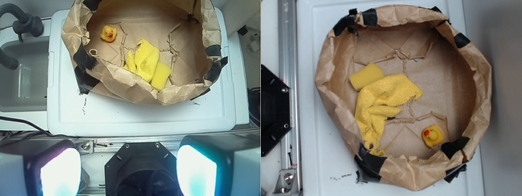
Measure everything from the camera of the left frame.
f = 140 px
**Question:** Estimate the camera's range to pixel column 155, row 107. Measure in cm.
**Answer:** Pixel column 155, row 107 sits about 30.9 cm away.

